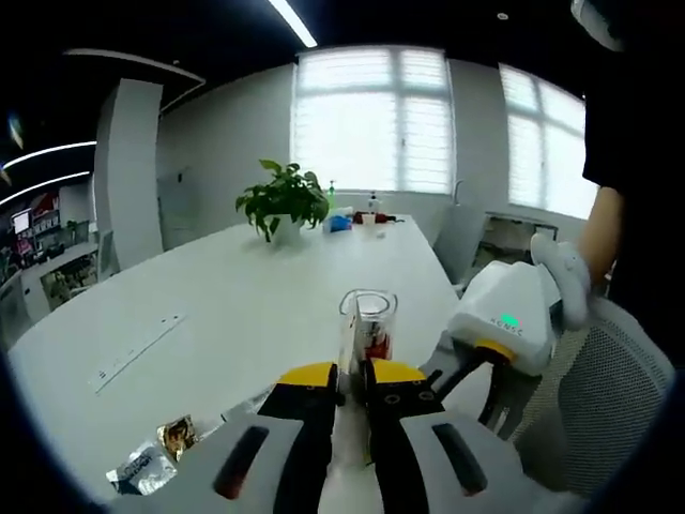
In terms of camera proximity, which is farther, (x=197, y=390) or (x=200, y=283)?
(x=200, y=283)

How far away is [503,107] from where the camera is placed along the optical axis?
1682 mm

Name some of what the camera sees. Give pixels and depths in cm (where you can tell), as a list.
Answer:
- clear bottle [367, 322]
- potted plant [285, 198]: 81.4 cm

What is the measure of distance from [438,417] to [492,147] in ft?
8.831

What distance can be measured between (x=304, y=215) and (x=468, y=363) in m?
0.877

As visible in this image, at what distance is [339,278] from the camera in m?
0.603

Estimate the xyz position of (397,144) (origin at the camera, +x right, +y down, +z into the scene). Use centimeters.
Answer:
(53.4, -117.7, 213.0)

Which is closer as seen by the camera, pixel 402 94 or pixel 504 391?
pixel 504 391

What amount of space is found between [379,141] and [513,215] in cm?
171.2

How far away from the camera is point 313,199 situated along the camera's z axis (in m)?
0.872

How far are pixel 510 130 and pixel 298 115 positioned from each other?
2.461 m

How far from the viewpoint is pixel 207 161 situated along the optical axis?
247.7 cm

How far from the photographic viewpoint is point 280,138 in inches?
89.60

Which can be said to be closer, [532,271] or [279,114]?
[532,271]

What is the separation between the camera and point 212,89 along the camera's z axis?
2228mm

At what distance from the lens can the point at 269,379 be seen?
268mm

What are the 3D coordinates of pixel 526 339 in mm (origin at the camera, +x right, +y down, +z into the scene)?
(83, 39, 75)

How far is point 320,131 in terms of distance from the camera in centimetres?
222.5
